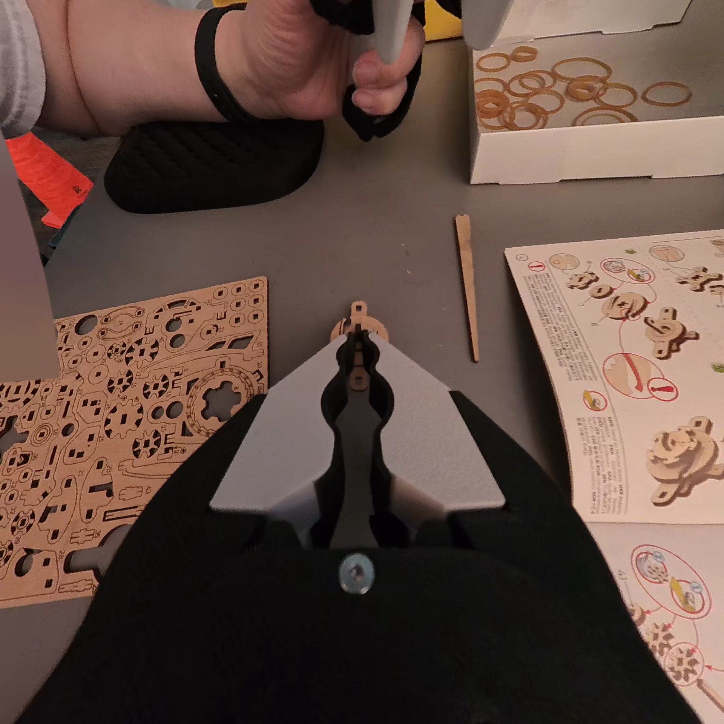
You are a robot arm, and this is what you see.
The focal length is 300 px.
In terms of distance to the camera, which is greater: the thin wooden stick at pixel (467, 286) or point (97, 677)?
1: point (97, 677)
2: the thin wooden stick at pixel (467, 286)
2
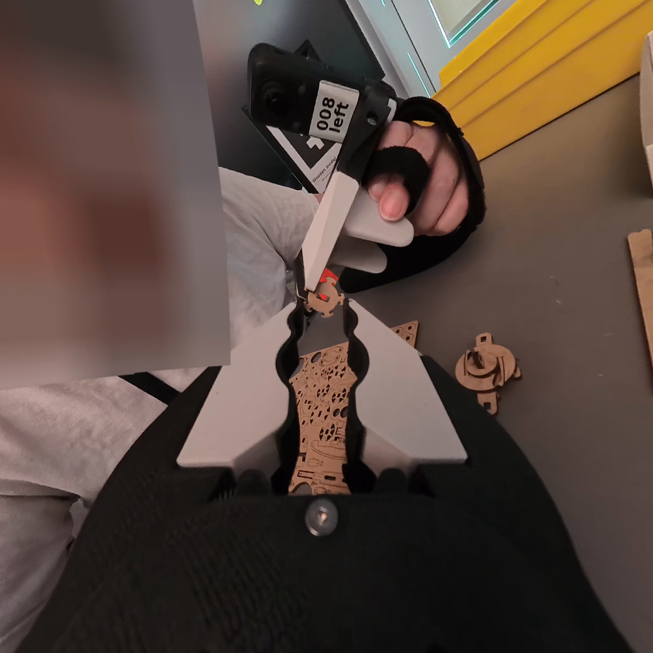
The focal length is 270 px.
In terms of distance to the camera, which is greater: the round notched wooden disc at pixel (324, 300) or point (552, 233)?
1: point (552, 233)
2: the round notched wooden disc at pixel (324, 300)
1
